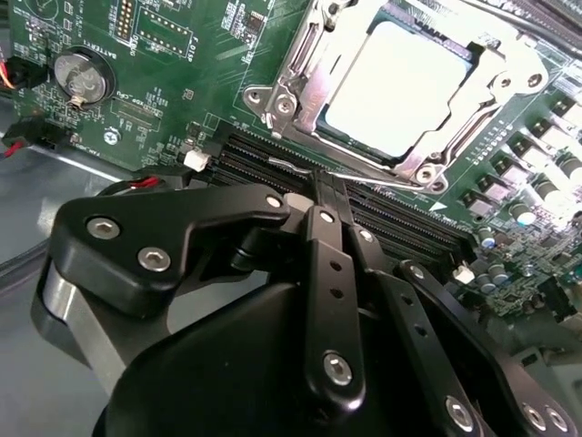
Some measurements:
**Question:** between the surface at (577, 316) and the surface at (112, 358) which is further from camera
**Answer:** the surface at (577, 316)

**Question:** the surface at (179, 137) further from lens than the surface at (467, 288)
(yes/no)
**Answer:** no

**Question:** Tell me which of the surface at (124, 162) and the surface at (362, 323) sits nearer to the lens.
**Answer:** the surface at (362, 323)

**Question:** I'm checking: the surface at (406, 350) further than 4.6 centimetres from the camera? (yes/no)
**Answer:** yes

